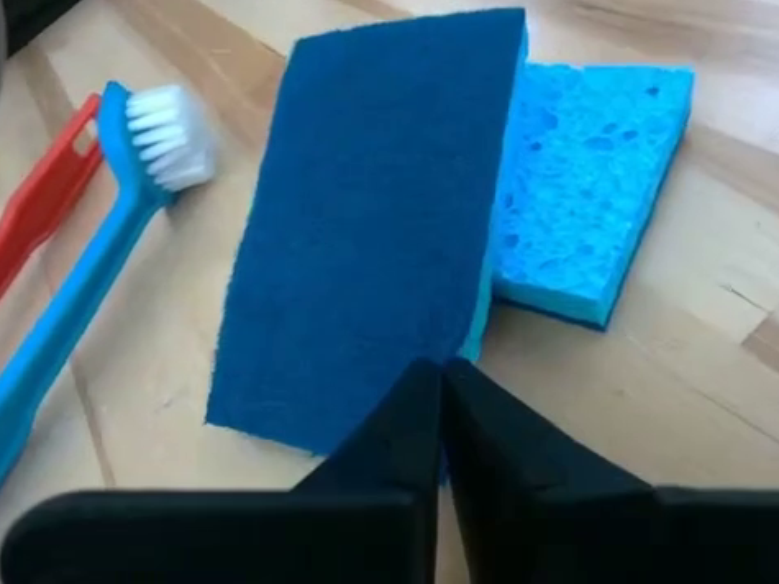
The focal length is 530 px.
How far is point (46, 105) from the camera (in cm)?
30.3
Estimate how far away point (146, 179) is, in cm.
17.9
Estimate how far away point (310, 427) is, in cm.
11.5
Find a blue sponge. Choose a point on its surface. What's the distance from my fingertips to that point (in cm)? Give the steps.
Where the fingertips would meet: at (443, 387), depth ≈ 11.0 cm
Blue sponge: at (604, 115), depth ≈ 11.9 cm
Forward = object depth − fingertip depth = 11.9 − 11.0 = 0.9 cm
Right of the fingertips ≈ 3.7 cm
Down from the fingertips ≈ -5.9 cm
Straight-line distance = √(forward² + right² + down²) = √(0.9² + 3.7² + (-5.9)²) = 7.0 cm
